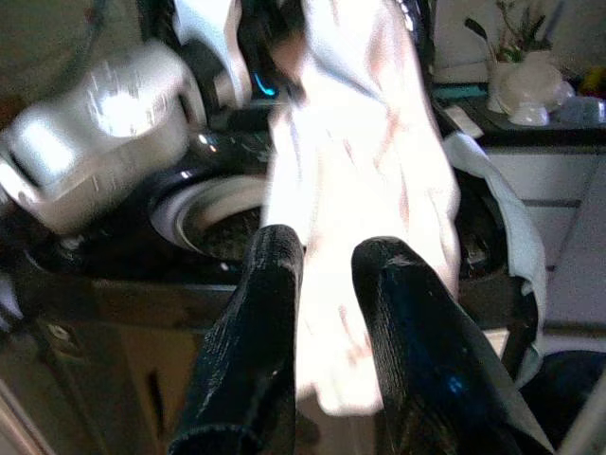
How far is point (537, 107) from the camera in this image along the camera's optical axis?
3.389ft

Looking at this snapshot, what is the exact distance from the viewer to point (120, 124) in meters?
0.20

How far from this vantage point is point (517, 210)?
0.42 metres

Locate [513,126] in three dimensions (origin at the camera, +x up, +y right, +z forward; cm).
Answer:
(25.1, 56.2, 101.6)

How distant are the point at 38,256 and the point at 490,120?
3.552 feet

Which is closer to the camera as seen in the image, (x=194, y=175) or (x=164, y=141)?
(x=164, y=141)

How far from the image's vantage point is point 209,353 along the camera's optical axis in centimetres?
6.2

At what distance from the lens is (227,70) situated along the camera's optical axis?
0.746 ft

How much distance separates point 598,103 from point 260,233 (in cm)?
124.6

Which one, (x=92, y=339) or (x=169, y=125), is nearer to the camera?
(x=169, y=125)

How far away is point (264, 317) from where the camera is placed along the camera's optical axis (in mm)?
64

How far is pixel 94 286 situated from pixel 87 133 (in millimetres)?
279

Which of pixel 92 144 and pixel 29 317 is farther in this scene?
pixel 29 317

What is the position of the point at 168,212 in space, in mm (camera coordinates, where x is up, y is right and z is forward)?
(15, -244, 696)

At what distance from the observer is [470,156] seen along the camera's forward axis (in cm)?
51.3

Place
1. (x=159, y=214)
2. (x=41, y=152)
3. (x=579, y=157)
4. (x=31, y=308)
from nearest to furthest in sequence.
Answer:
(x=41, y=152) < (x=31, y=308) < (x=159, y=214) < (x=579, y=157)

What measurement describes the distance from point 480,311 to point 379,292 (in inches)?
13.68

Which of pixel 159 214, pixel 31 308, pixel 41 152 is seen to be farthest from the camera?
pixel 159 214

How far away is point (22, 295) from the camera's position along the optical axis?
429mm

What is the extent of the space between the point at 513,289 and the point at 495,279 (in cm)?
1.8

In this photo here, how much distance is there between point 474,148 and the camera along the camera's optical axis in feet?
1.73

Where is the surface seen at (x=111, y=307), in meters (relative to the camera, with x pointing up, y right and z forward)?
(-0.097, -0.215, 0.431)

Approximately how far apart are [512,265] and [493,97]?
3.195 feet
